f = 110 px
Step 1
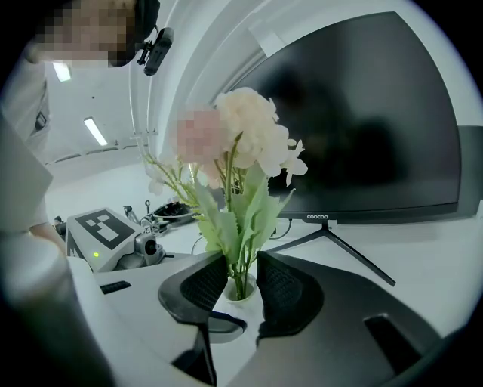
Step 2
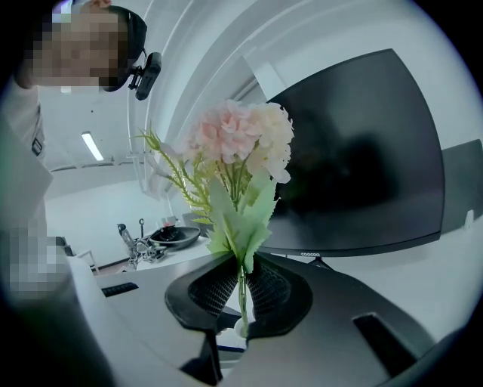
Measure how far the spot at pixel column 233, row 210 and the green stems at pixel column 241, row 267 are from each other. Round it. Estimated: 5 centimeters.
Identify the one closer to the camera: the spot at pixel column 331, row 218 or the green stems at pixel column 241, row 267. I'd say the green stems at pixel column 241, row 267.
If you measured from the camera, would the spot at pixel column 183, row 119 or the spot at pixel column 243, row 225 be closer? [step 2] I'd say the spot at pixel column 243, row 225.
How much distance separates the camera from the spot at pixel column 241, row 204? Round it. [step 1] About 9 centimeters.
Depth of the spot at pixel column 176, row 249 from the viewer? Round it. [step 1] Around 44 centimeters.
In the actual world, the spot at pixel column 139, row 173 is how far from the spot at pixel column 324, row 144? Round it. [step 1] 404 centimeters
